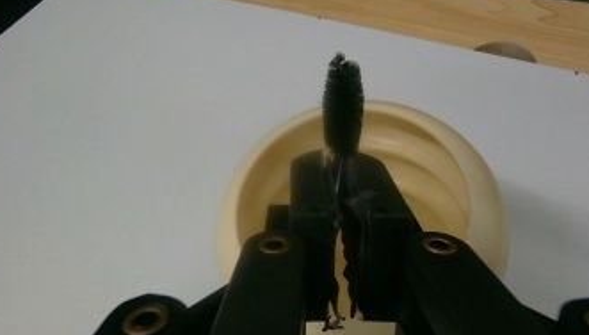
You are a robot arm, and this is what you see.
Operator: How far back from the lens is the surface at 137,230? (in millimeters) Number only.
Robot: 268
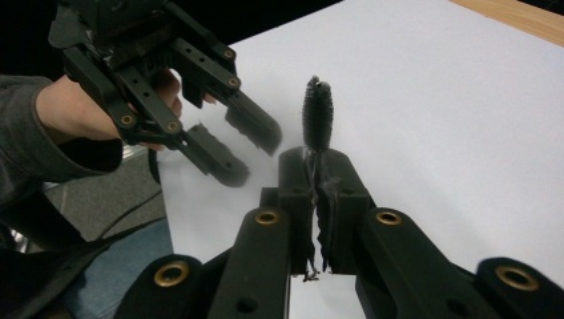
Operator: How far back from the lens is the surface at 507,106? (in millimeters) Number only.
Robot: 307
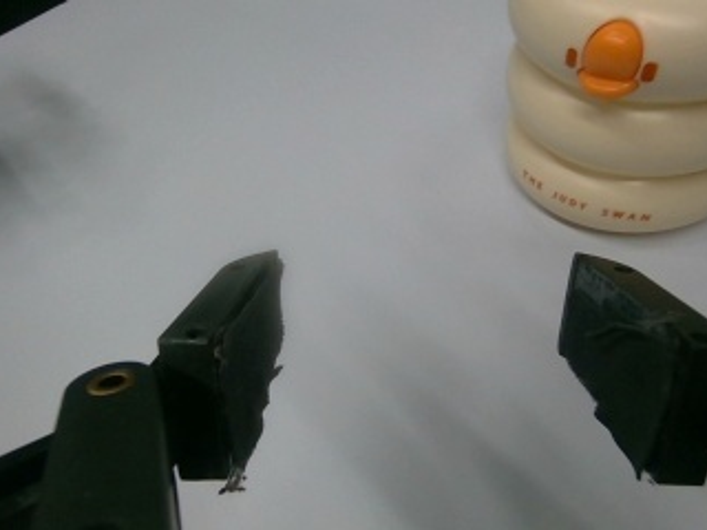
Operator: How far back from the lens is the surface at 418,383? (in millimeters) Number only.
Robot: 184
